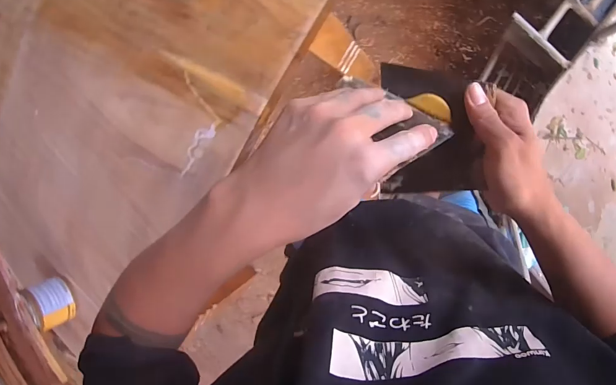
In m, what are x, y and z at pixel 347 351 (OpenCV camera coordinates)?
(0.026, 0.111, 0.247)

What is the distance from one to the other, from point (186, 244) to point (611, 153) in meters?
1.00

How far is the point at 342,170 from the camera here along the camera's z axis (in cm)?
21.4

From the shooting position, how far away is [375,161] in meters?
0.21

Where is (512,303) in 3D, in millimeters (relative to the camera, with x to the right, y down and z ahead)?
(182, 103, 298)

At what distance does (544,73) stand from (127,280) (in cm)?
112.2

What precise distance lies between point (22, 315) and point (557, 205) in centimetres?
90.2

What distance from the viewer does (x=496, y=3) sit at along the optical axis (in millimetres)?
1019

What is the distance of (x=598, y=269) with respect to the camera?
25.0cm

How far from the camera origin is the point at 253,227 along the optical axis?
22.8 cm

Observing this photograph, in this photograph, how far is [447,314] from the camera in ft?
0.95

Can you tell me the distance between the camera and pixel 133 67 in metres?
0.58

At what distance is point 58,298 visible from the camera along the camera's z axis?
656 millimetres

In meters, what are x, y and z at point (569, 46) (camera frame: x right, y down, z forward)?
(0.957, -0.513, 1.078)

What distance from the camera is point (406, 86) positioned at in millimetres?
301
